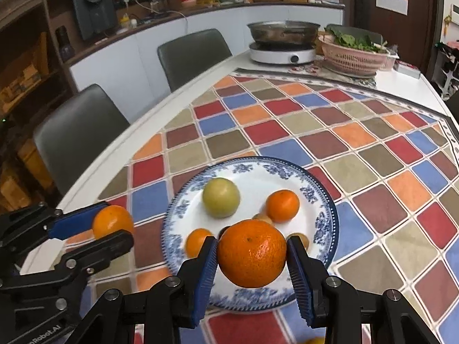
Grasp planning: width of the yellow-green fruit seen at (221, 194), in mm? 46 mm
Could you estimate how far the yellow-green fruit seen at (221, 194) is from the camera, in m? 0.247 m
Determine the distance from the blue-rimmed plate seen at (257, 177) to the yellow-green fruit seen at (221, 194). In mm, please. 76 mm
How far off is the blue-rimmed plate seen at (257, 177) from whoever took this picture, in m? 0.305 m
